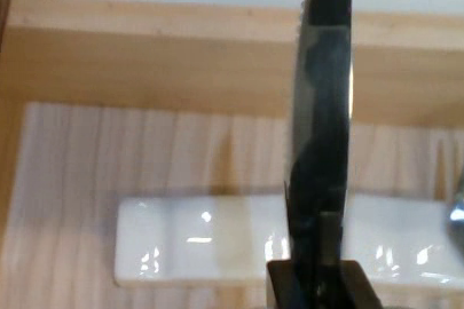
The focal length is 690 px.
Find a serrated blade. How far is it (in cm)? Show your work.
Pixel: (323, 72)
Endpoints: (292, 102), (350, 105)
Apparent span = √((350 - 292)² + (105 - 102)²) = 58 px
True span ≈ 1.3 cm
Distance from the camera = focal length × true span / apparent span = 690 × 1.3 / 58 = 15.5 cm
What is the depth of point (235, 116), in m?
0.382
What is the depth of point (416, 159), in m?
0.365
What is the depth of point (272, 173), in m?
0.372
